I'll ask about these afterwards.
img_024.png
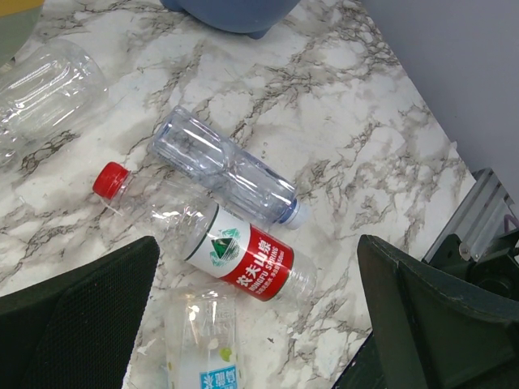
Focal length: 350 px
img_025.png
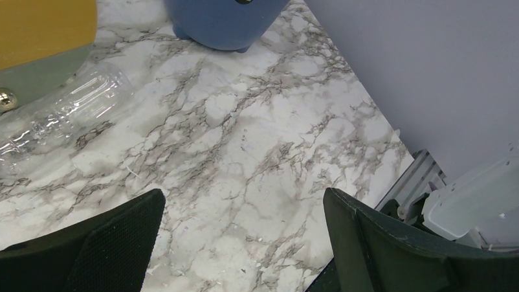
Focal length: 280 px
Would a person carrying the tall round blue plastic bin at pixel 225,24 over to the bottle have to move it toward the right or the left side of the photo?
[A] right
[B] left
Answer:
B
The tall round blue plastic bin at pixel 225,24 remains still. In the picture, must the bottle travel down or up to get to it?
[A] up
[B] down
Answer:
A
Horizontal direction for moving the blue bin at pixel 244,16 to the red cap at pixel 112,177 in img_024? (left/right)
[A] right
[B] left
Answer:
B
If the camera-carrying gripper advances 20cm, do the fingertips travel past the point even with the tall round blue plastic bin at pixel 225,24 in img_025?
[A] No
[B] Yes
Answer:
A
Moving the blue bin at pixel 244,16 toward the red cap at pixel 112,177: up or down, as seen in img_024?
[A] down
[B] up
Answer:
A
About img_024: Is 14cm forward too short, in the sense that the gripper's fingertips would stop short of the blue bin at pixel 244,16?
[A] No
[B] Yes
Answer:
B
